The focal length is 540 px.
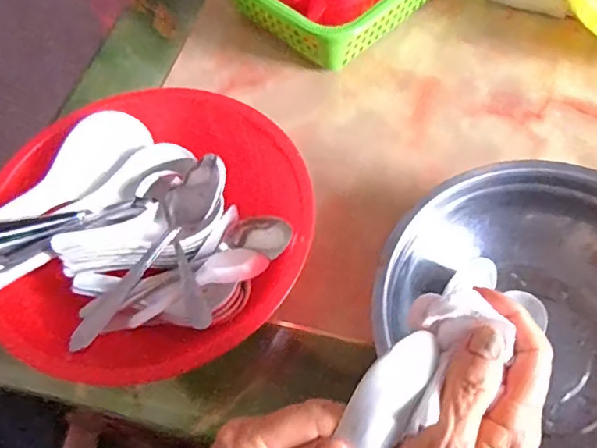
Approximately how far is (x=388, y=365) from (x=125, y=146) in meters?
0.321

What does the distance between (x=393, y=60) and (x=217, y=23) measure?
0.211 meters

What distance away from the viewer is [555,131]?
1.758 ft

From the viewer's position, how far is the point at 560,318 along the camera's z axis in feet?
1.461

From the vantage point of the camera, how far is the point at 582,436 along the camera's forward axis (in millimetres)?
386

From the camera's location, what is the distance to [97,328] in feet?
1.334

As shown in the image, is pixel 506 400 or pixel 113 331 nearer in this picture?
pixel 506 400

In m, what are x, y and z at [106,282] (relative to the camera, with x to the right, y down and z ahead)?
(-0.148, 0.045, 0.427)

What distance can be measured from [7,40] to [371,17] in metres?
1.350

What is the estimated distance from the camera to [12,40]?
152.0 centimetres

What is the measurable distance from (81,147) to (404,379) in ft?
1.095

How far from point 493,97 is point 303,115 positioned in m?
0.201

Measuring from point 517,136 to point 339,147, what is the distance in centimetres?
17.9

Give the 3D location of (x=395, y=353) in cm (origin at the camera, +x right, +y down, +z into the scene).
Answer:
(4.4, 5.9, 24.4)

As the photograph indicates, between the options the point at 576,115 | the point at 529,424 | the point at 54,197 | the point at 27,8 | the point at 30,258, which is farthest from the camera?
the point at 27,8

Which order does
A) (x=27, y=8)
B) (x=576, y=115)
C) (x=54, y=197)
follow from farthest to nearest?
(x=27, y=8) > (x=576, y=115) > (x=54, y=197)

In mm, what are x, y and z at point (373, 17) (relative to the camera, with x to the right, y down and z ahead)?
(72, -198, 518)

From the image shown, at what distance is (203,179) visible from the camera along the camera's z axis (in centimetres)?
43.0

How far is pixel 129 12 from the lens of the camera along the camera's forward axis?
2.180ft

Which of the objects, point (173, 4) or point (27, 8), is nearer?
point (173, 4)

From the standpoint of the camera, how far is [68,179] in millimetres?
447

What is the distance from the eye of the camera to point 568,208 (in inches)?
17.17

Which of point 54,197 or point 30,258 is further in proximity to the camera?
point 54,197
